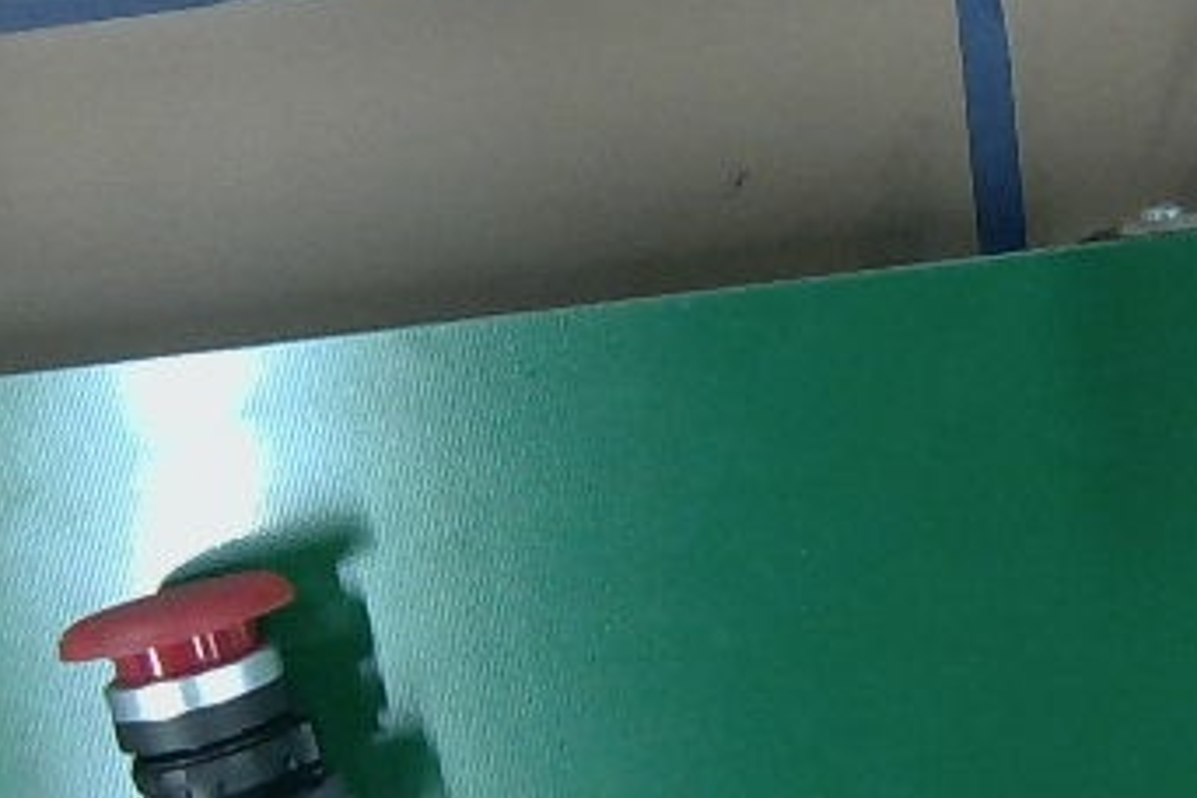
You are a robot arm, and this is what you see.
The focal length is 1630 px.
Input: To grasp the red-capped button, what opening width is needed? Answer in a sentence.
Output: The red-capped button has a width of 1.6cm.
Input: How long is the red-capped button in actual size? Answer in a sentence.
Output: Based on the photo, the length of the red-capped button is estimated at 3.4cm.
